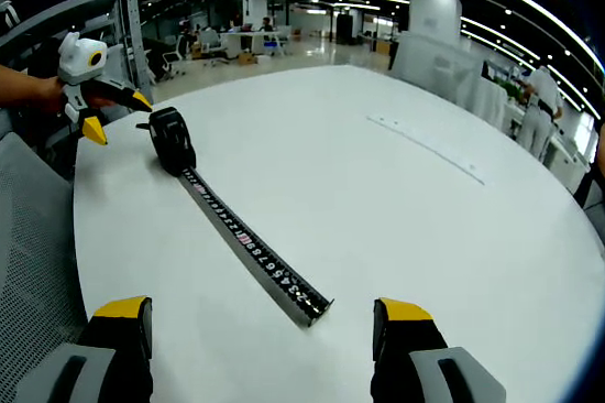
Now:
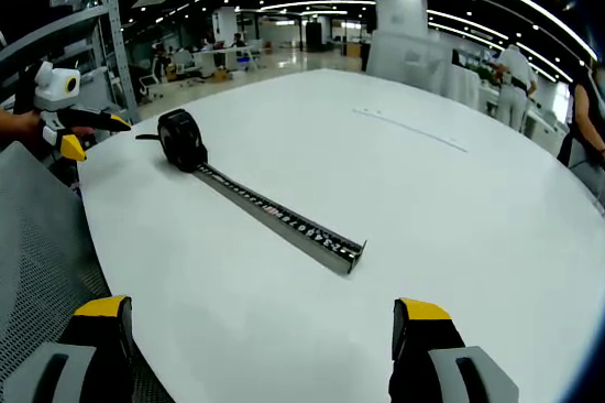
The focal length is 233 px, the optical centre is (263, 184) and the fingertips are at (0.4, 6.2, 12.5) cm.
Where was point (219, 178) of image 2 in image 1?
[201, 189]
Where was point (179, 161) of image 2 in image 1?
[165, 164]
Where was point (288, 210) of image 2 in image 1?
[262, 242]
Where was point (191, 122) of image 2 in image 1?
[180, 124]
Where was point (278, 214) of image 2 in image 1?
[250, 244]
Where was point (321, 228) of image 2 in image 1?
[291, 271]
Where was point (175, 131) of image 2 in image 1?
[162, 133]
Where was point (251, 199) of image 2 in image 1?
[226, 221]
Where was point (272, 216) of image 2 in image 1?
[243, 246]
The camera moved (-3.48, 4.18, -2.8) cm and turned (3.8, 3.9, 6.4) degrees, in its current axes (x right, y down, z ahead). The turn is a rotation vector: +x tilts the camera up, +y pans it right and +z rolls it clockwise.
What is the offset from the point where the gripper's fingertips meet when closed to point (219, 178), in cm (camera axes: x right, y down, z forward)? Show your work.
Match in image 1: (201, 189)
Lens distortion: small
Corrected for the turn = (201, 189) rotated by (-3.8, -3.9, -6.4) degrees = (185, 213)
Parallax in y = 213 - 178 = 35 px
Pixels from centre = 213 - 184 = 29 px
Depth = (focal length × move down - pixels from centre × move ahead) / parallax = (233 × 4.18 - 29 × (-2.8)) / 35 = (973.94 - (-81.2)) / 35 = 1055.14 / 35 = 30.1 cm
Right of the camera ≈ -5.9 cm
Down from the camera ≈ -0.8 cm
Offset = (right, down, depth) - fingertips = (-5.9, -0.8, 30.1) - (0.4, 6.2, 12.5) = (-6.3, -7.0, 17.6) cm
Between the fingers? no
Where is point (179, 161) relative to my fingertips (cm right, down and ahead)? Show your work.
Match in image 1: (165, 164)
Lens distortion: small
Corrected for the turn = (165, 164) rotated by (-3.8, -3.9, -6.4) degrees = (145, 191)
Parallax in x = 145 - 179 = -34 px
Pixels from centre = 145 - 263 = -118 px
Depth = (focal length × move right - pixels from centre × move ahead) / parallax = (233 × (-3.48) - (-118) × (-2.8)) / (-34) = (-810.84 - 330.4) / (-34) = -1141.24 / (-34) = 33.6 cm
Right of the camera ≈ -12.7 cm
Down from the camera ≈ -3.5 cm
Offset = (right, down, depth) - fingertips = (-12.7, -3.5, 33.6) - (0.4, 6.2, 12.5) = (-13.1, -9.7, 21.1) cm
Between the fingers? no
